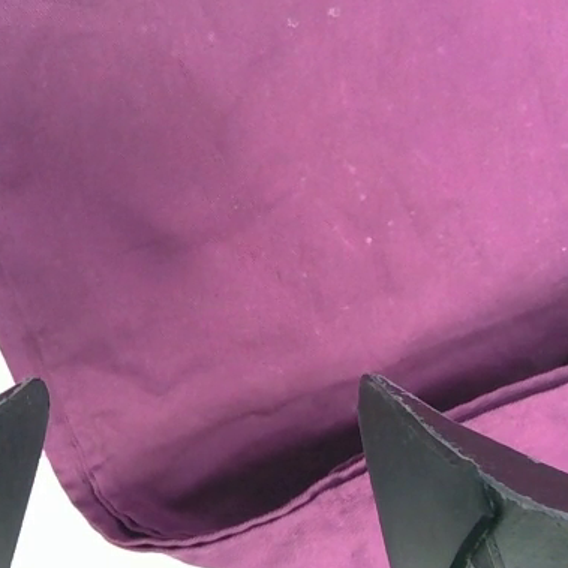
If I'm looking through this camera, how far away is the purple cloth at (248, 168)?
It's roughly 7.6 in from the lens.
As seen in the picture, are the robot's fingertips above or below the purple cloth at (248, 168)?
The robot's fingertips appear below the purple cloth at (248, 168) in the picture.
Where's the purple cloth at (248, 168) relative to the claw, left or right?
From what I can see, right.
